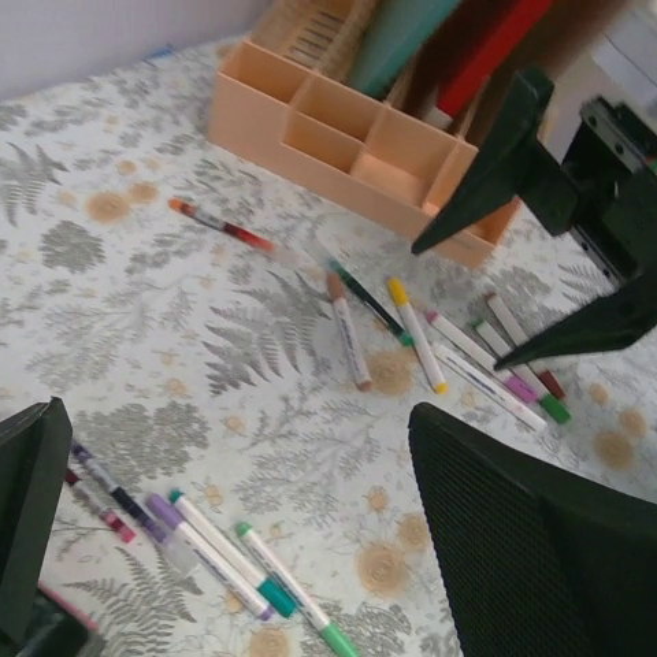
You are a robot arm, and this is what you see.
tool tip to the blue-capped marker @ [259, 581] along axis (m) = 0.056
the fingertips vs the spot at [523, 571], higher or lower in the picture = higher
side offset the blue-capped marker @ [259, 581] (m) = right 0.013
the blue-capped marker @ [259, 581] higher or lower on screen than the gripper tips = lower
